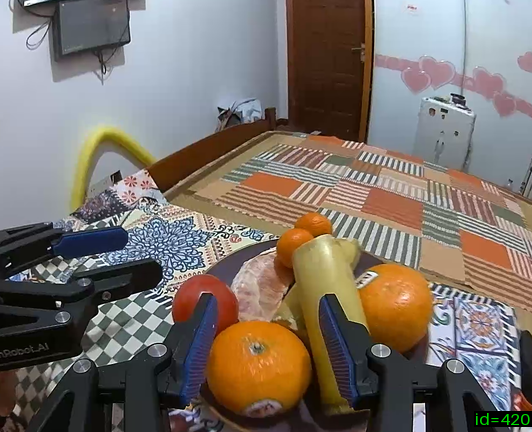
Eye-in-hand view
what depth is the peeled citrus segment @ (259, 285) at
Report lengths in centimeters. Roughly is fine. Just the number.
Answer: 20
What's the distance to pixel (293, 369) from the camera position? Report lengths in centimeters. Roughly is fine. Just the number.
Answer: 12
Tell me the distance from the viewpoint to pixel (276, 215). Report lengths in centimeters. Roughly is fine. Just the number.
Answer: 69
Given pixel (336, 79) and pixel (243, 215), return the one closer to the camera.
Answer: pixel (243, 215)
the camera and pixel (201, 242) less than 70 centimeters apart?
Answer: yes
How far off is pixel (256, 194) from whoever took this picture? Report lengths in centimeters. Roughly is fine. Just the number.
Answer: 78
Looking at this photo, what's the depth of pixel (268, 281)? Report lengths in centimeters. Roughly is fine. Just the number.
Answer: 21
